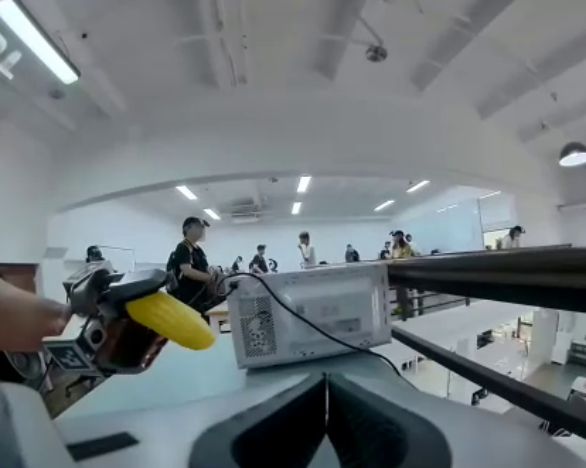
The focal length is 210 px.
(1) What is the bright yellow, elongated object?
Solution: An ear of corn
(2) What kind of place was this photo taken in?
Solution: A large white indoor workspace
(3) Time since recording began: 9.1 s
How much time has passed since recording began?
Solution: 9.1 seconds have passed since recording began.
(4) Can you tell me which is farther away, the cob at column 169, row 317 or pixel column 324, row 246? Reply in plain English.
Solution: Given the cob at column 169, row 317 and pixel column 324, row 246, the farther one from the lens is pixel column 324, row 246.
(5) Of pixel column 421, row 211 and pixel column 494, row 221, which sits deeper in the scene? Reply in plain English.
Solution: Comparing how far pixel column 421, row 211 and pixel column 494, row 221 are from the camera, the farther is pixel column 421, row 211.
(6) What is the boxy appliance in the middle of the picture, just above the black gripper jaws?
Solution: A microwave oven
